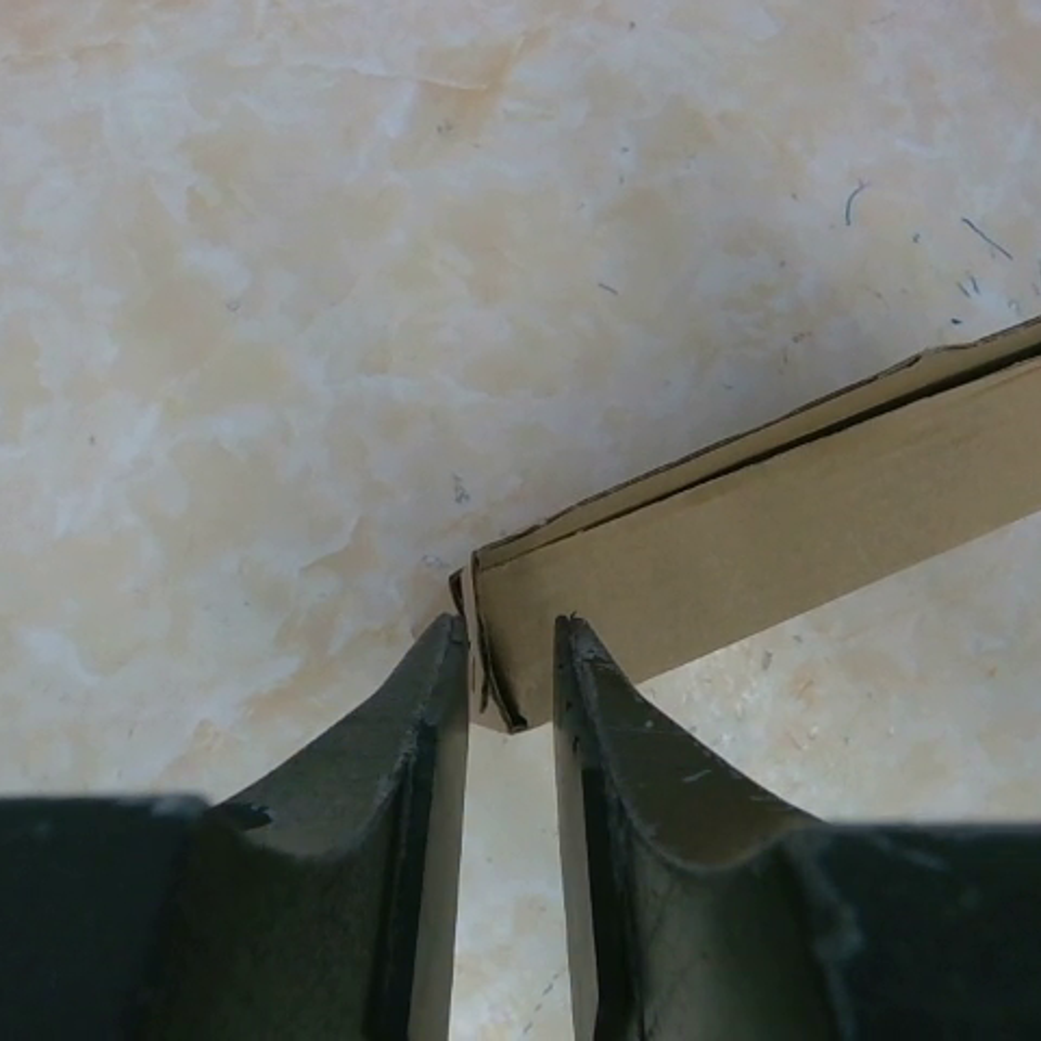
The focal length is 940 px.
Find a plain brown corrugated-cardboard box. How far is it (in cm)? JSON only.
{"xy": [983, 432], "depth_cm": 18.8}
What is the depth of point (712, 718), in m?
0.305
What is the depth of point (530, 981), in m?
0.282
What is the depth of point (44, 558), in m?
0.289
